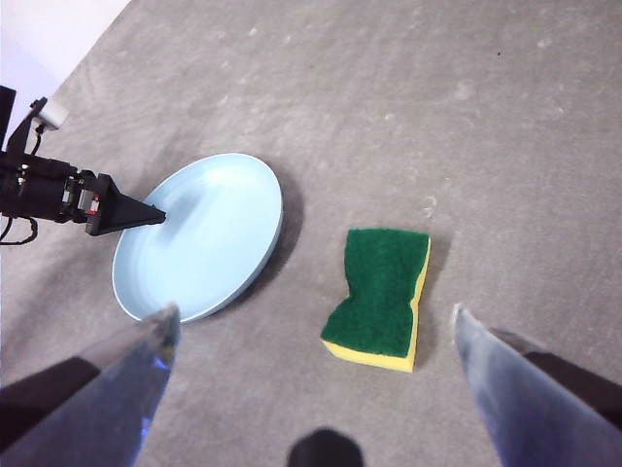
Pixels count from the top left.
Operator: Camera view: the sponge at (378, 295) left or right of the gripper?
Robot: right
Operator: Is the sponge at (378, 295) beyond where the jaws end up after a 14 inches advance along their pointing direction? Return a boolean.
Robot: false
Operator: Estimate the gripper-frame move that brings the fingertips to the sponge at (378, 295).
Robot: right 1.7 inches, then down 3.4 inches, then forward 6.6 inches
